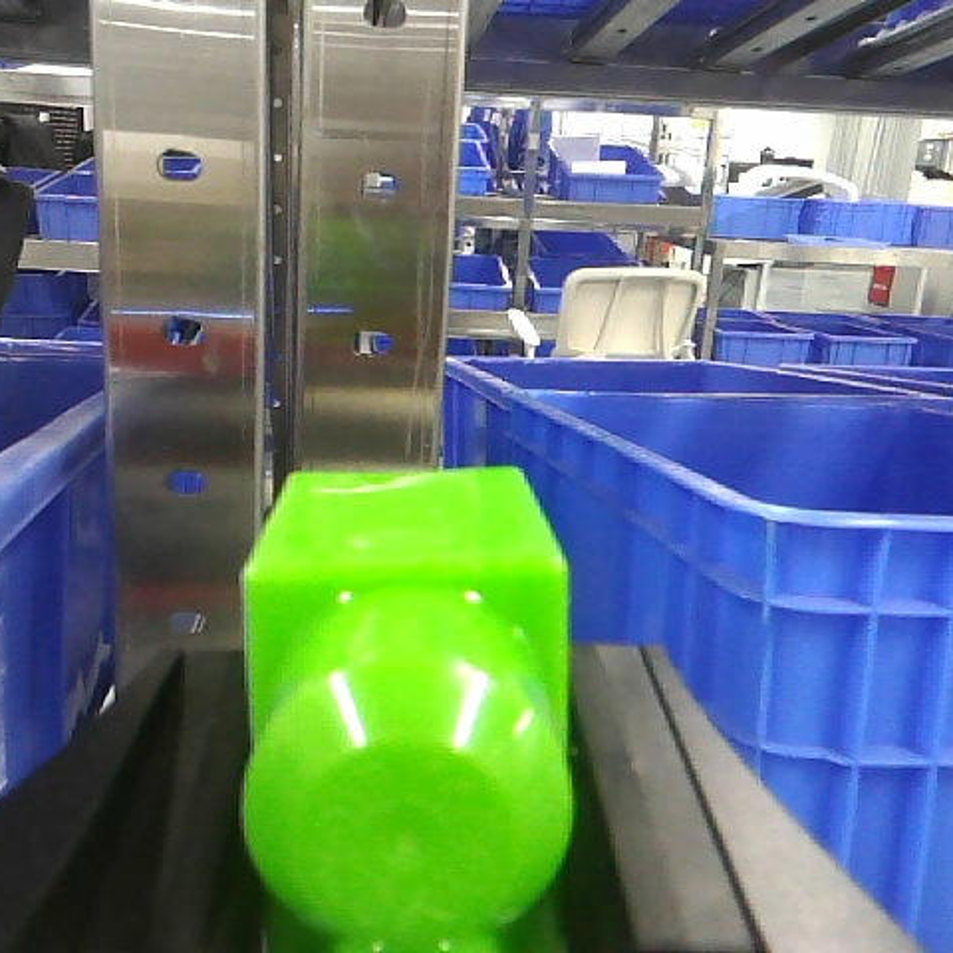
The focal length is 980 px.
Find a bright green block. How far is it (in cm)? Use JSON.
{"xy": [409, 785], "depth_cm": 7.9}
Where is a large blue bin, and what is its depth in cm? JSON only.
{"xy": [838, 570], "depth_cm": 30.7}
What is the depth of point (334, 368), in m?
0.305
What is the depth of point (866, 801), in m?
0.322
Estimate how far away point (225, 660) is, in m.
0.111
